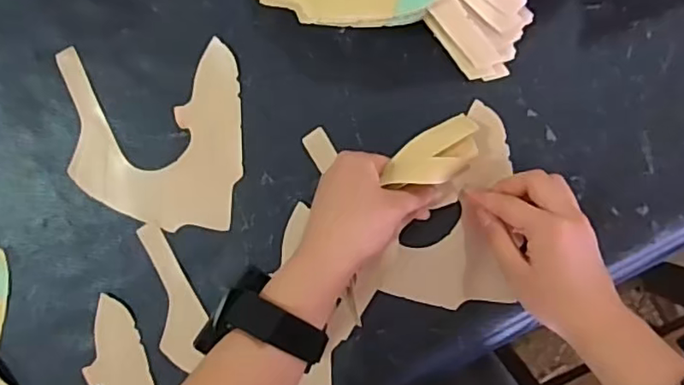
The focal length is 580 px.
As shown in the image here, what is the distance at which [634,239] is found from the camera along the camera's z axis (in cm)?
44.2

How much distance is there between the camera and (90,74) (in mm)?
490

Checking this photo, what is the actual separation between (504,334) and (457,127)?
0.175 metres

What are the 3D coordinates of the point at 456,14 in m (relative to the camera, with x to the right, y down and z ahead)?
(0.083, -0.128, 0.418)

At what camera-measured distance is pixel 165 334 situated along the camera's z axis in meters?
0.481

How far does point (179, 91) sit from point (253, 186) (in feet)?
0.330

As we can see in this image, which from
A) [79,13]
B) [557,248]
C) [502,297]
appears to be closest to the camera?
[557,248]

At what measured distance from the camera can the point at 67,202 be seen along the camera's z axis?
49.3cm

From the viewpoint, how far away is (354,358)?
0.466m

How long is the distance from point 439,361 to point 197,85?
0.985 ft

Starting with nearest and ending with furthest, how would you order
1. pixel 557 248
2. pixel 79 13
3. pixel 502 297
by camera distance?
pixel 557 248, pixel 502 297, pixel 79 13

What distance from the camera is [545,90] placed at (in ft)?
1.480

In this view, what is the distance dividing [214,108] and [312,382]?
0.235 metres

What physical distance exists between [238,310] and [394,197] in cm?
13.3

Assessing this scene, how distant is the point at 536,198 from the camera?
1.368 feet

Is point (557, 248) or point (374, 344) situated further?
point (374, 344)

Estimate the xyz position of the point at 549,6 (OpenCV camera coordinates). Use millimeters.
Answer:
(161, -145, 451)

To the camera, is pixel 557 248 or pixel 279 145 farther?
pixel 279 145

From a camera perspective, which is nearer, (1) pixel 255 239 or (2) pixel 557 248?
(2) pixel 557 248

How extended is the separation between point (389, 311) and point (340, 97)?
175mm

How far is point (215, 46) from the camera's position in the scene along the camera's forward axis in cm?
47.7

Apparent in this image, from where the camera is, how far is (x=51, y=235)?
49.5cm

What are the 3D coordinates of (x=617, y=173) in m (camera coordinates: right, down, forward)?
(0.212, -0.015, 0.445)
